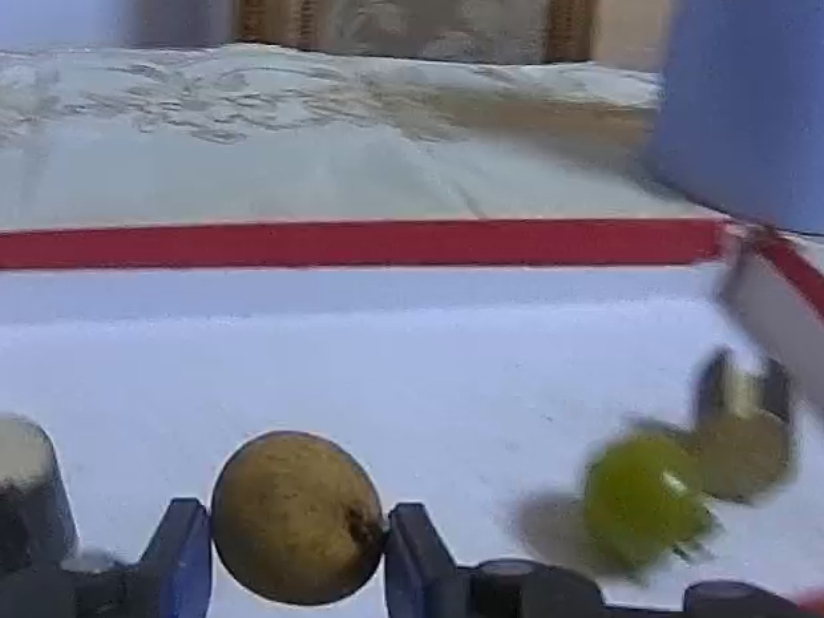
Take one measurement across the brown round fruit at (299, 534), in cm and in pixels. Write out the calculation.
True size ≈ 2.6 cm
Endpoints: (299, 431), (299, 606)
Apparent size = 606 − 431 = 175 px
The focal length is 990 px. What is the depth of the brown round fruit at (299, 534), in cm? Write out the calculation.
Depth = focal length × true size ÷ apparent size = 990 × 2.6 ÷ 175 = 14.7 cm
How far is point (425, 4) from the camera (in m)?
0.953
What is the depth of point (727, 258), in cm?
36.9
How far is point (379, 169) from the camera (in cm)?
49.0
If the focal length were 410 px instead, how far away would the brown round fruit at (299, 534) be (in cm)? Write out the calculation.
Depth = focal length × true size ÷ apparent size = 410 × 2.6 ÷ 175 = 6.1 cm
